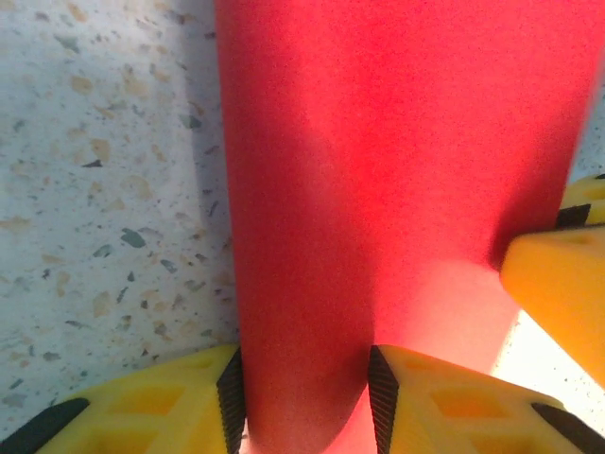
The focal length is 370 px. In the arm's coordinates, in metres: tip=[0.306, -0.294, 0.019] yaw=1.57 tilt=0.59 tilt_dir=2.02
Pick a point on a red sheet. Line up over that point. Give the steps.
Red sheet: at (402, 132)
Where the gripper would land: (307, 361)
Gap right in the picture: about 0.020 m
Gap up in the picture: about 0.056 m
Picture right, in the arm's axes = (cos(yaw), sin(yaw)) = (cos(1.57), sin(1.57)) = (0.001, 1.000)
Picture up, in the arm's axes = (-sin(yaw), cos(yaw)) = (-1.000, 0.001)
Move = gap right * picture right + gap up * picture up = 0.020 * (0.001, 1.000) + 0.056 * (-1.000, 0.001) = (-0.056, 0.020) m
Target = tip + move = (0.306, -0.294) + (-0.056, 0.020) = (0.250, -0.274) m
Distance to move = sqrt((-0.056)^2 + 0.020^2) = 0.059 m
Lined up before moving (within 0.02 m)? 0.059 >= 0.02, so no
